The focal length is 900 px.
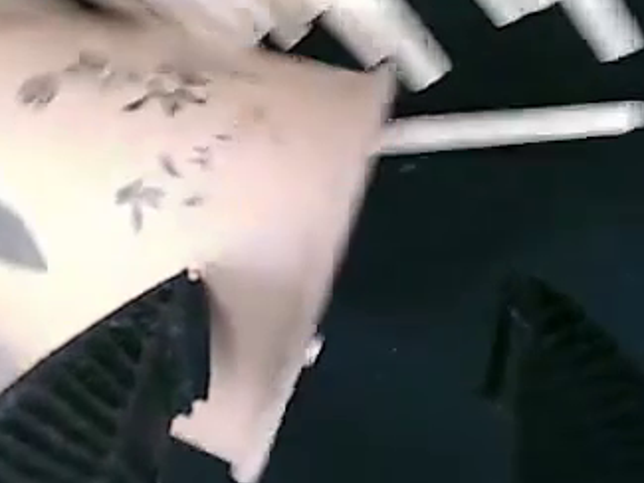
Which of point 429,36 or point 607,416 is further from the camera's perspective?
point 429,36

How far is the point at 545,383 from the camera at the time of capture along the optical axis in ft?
0.356

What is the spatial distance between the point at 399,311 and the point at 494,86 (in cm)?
5.9

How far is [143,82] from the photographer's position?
5.98 inches

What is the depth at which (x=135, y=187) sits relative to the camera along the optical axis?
5.74 inches

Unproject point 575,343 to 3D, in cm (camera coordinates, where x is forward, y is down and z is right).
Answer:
(11.5, 1.3, 3.1)

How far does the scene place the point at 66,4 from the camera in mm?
169

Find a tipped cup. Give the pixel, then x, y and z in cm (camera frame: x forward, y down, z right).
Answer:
(74, 179), at (14.8, -1.0, -4.1)

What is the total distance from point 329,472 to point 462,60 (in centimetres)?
11.9

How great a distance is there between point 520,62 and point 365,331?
73 mm

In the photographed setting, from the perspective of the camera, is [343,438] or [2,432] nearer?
[2,432]

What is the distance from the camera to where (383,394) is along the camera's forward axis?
22.5 cm

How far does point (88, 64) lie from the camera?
0.507 ft

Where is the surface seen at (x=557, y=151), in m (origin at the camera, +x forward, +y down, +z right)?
(0.187, -0.019, 0.048)

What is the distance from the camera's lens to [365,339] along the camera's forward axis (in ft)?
0.706

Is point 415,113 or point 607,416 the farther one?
point 415,113

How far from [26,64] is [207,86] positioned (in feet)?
0.109

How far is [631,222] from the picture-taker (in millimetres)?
196
